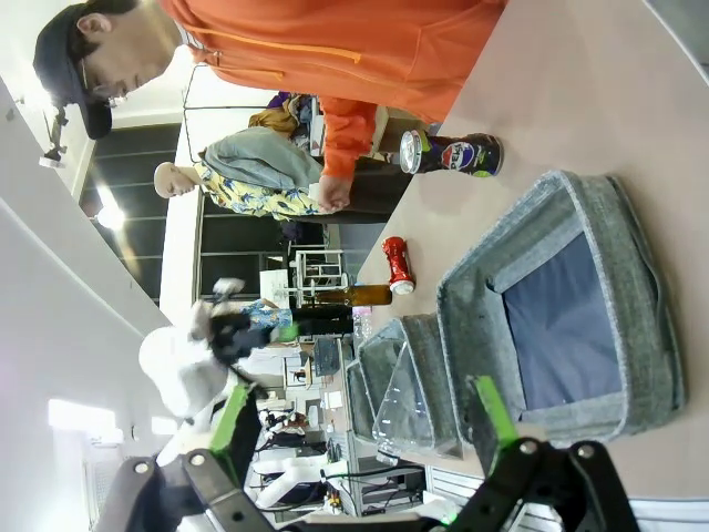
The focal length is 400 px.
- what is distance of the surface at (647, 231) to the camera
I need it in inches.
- 11.0 inches
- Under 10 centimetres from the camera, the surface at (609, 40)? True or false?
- false
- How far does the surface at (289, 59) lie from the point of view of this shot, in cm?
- 55.1 centimetres
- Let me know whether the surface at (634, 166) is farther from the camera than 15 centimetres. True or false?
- true
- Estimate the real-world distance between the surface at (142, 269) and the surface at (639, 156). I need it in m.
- 5.446 metres
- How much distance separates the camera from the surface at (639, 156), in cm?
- 27.8 centimetres
